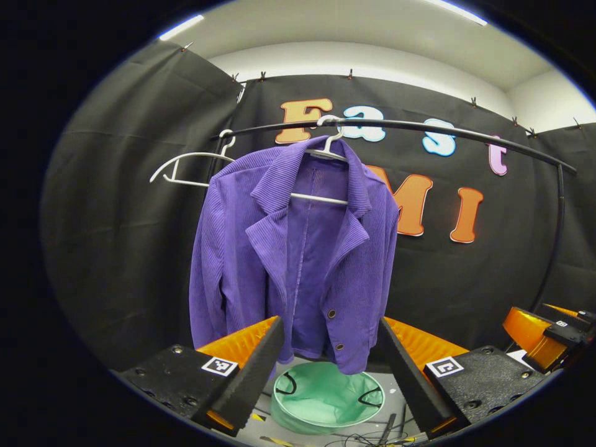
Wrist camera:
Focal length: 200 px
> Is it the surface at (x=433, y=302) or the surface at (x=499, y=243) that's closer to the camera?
The surface at (x=499, y=243).
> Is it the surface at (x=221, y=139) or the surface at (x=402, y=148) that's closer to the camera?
The surface at (x=221, y=139).
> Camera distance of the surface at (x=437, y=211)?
29.2 inches.
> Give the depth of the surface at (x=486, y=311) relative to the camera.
23.2 inches.
